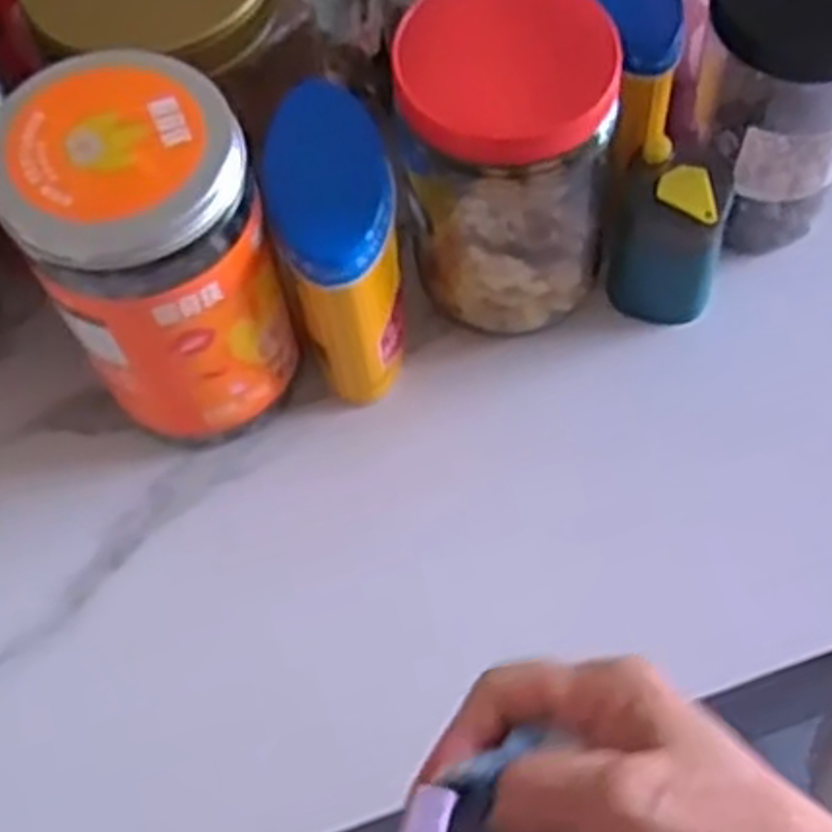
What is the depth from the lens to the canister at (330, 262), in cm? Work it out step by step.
Opposite edges: (301, 83), (380, 399)
Real size parallel to the image plane ≈ 15.2 cm
Apparent size = √((380 − 301)² + (399 − 83)²) = 326 px
Focal length ≈ 1150 px
Depth = focal length × real size / apparent size = 1150 × 15.2 / 326 = 53.6 cm
